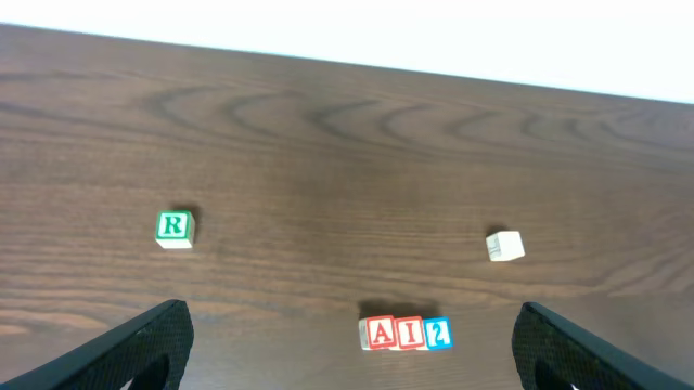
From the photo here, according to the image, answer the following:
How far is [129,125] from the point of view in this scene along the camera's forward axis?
0.400m

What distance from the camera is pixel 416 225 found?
0.438m

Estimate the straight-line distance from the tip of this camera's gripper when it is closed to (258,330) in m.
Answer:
0.291

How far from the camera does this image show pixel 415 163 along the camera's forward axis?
1.548ft

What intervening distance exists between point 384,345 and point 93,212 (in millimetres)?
324

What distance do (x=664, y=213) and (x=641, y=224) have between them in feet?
0.193

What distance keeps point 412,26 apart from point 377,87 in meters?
0.092

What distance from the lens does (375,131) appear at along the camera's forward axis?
476 mm

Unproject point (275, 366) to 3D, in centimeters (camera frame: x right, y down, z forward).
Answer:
(-7.2, 16.8, 34.4)

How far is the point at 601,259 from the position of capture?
1.590ft

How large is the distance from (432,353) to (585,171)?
1.247ft

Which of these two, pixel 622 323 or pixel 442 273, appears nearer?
pixel 442 273

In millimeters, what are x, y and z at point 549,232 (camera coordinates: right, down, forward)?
(274, 50, 481)

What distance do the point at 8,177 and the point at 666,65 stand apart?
924mm

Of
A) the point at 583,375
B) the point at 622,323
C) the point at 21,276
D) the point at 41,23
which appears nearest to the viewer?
the point at 583,375

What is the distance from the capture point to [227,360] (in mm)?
336

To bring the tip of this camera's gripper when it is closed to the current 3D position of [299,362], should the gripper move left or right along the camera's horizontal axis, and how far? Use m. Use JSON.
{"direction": "left", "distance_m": 0.049}

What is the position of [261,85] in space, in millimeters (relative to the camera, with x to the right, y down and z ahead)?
(-115, -146, 462)

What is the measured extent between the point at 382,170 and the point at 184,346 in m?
0.379

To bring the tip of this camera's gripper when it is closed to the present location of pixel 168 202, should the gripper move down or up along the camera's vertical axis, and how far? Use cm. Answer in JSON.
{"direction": "up", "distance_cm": 2.7}

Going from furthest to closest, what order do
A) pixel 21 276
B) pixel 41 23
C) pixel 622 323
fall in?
pixel 622 323 → pixel 41 23 → pixel 21 276

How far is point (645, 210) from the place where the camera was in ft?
1.770

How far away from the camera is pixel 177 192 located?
1.260 feet

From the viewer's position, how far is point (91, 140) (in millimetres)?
383

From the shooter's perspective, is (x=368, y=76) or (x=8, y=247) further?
(x=368, y=76)

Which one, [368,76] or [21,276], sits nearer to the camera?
[21,276]

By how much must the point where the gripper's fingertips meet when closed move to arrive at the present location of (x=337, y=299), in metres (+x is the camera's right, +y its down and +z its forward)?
(-0.012, 0.079, 0.287)
